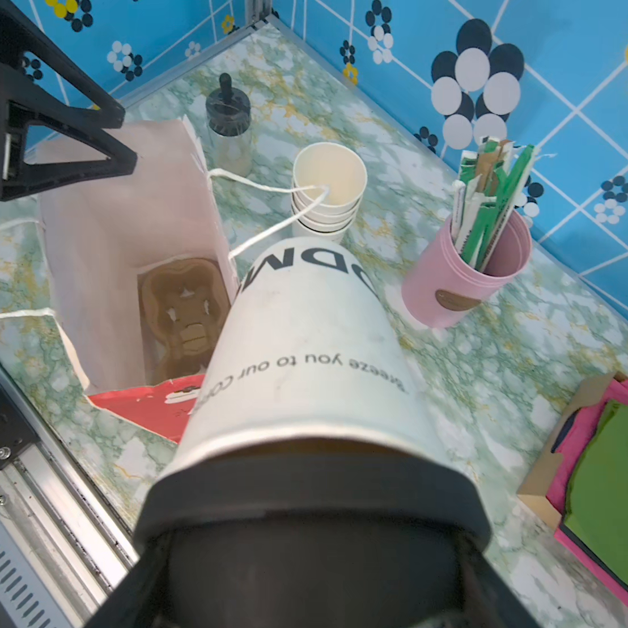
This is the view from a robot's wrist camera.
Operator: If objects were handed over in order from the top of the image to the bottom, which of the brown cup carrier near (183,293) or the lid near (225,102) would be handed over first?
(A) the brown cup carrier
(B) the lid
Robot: (B)
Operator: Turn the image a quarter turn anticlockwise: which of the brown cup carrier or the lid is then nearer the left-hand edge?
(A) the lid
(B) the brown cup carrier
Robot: (A)
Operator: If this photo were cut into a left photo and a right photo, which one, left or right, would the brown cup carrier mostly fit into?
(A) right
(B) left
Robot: (B)
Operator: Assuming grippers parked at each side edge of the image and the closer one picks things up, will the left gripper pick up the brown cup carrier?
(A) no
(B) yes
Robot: (B)
